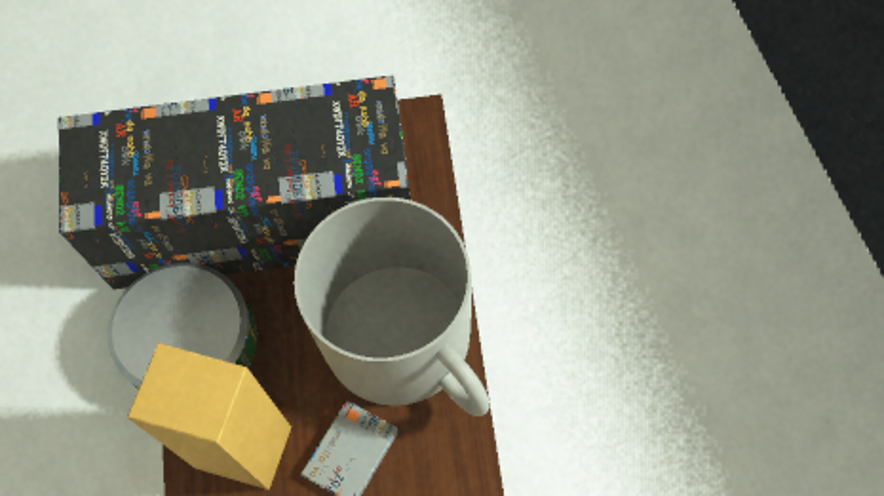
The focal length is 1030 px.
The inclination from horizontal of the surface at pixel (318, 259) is 90°.
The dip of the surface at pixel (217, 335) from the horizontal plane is 0°.
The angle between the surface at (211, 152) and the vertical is 90°.
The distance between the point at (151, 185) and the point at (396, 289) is 163mm.
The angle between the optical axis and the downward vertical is 23°.
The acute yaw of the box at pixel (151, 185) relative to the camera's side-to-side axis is 8°.
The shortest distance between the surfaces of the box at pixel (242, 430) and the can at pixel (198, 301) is 4mm.
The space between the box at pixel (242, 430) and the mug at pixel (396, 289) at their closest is 39mm.
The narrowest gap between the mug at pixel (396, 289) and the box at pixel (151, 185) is 9mm.
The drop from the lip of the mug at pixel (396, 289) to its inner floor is 95mm.
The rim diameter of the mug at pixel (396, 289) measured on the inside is 92mm.
